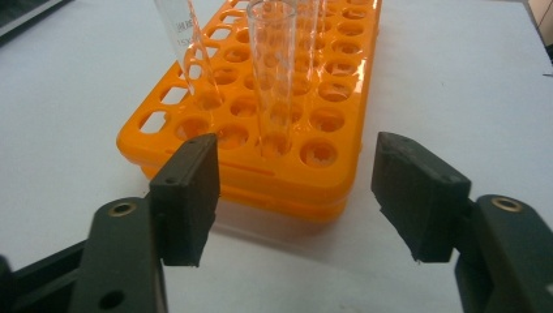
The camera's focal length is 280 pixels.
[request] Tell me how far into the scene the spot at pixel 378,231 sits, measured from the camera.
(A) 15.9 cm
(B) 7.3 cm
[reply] A
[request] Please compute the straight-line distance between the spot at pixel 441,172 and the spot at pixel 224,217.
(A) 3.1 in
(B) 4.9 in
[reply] B
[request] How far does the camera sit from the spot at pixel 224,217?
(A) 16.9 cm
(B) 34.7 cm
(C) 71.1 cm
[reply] A
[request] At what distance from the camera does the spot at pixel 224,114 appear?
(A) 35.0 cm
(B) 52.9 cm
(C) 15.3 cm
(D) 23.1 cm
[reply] C
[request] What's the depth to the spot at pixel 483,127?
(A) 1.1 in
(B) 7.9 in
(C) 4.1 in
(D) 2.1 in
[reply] B
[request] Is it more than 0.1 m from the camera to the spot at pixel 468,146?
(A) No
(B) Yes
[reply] B
